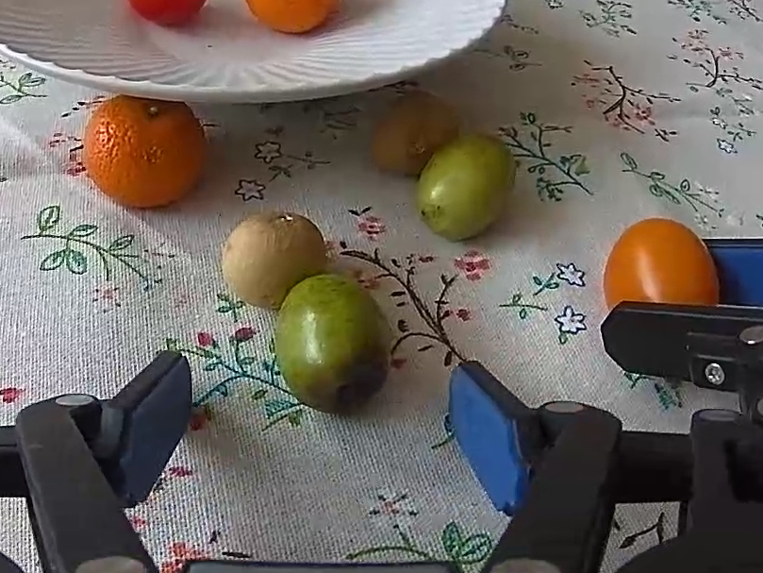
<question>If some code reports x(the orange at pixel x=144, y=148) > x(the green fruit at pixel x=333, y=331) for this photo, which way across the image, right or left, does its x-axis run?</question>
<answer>left</answer>
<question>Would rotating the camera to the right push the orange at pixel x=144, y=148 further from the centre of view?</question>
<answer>yes</answer>
